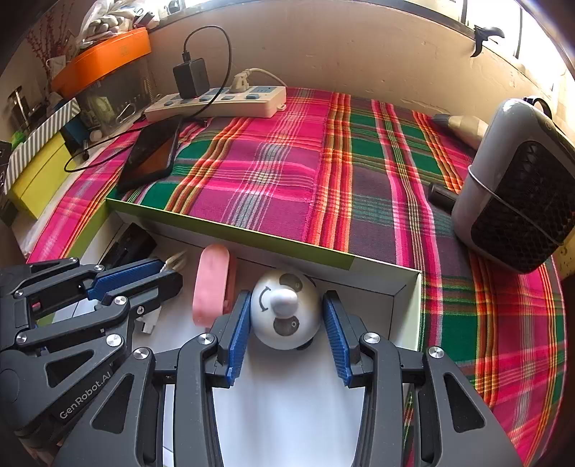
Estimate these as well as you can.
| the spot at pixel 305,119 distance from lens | 0.26 m |
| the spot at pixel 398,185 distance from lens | 0.18 m |
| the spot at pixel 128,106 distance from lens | 0.34 m |
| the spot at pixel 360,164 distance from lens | 0.20 m |
